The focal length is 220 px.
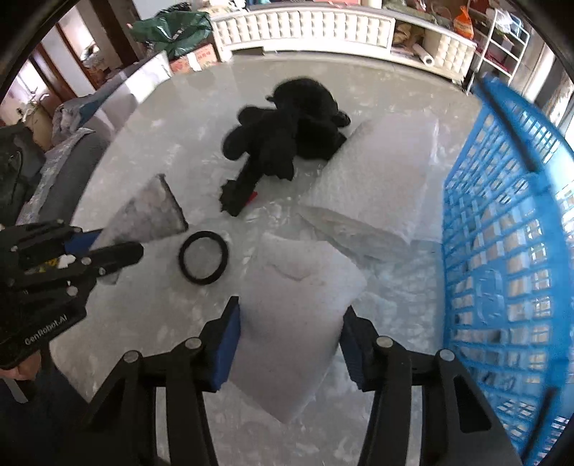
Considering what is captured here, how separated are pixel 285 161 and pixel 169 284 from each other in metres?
0.145

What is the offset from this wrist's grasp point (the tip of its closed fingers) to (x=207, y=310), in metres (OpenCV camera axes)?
(-0.066, 0.016, 0.032)

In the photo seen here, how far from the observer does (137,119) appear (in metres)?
0.268

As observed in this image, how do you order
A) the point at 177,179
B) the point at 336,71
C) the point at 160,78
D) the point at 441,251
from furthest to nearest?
1. the point at 160,78
2. the point at 336,71
3. the point at 177,179
4. the point at 441,251

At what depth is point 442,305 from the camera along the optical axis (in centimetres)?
14.4

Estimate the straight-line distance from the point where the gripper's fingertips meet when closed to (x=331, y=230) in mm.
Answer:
64

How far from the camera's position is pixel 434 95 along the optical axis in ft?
0.769

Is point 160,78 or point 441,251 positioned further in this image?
point 160,78

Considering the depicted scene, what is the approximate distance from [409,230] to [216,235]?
0.493 ft

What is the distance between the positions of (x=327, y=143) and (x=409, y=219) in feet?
0.326

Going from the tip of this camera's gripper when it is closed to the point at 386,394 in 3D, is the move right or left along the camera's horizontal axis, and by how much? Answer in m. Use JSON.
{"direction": "right", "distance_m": 0.027}

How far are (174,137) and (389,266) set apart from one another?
0.286 m

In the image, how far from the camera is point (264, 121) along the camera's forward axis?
15.9 centimetres

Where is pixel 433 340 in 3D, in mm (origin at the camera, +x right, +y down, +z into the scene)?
(116, 76, 136)

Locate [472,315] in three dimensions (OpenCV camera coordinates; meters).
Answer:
(0.156, 0.060, 0.131)

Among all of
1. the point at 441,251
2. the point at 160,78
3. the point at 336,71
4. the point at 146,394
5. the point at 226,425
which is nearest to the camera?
the point at 146,394

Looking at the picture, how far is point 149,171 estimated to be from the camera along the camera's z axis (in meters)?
0.218

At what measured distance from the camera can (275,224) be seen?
17.9cm

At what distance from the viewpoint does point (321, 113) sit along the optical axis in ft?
0.547

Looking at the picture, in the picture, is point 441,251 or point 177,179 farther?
point 177,179

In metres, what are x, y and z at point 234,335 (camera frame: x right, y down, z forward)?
(-0.026, 0.043, 0.096)

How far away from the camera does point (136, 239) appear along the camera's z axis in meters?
0.110

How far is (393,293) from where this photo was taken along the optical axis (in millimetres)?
153

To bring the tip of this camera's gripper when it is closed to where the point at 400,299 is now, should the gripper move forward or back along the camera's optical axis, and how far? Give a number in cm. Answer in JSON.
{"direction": "forward", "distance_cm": 2.1}

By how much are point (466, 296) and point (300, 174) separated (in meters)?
0.186

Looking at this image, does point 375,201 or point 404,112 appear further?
point 404,112

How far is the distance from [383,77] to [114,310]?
47.6cm
